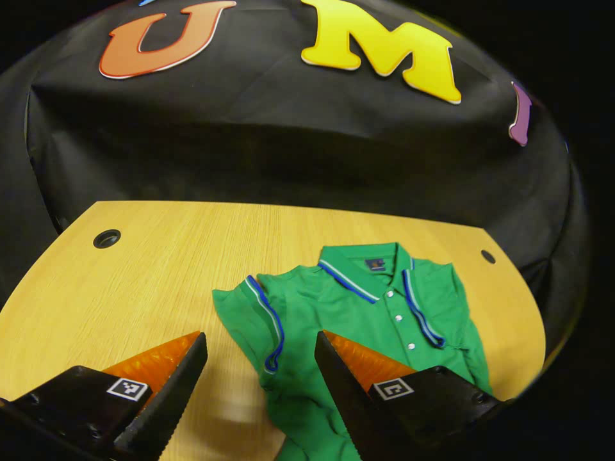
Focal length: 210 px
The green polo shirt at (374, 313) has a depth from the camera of 7.9 in.
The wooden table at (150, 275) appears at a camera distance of 6.9 in.
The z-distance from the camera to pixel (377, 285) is 8.9 in.
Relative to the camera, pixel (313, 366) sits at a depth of 5.7 in.
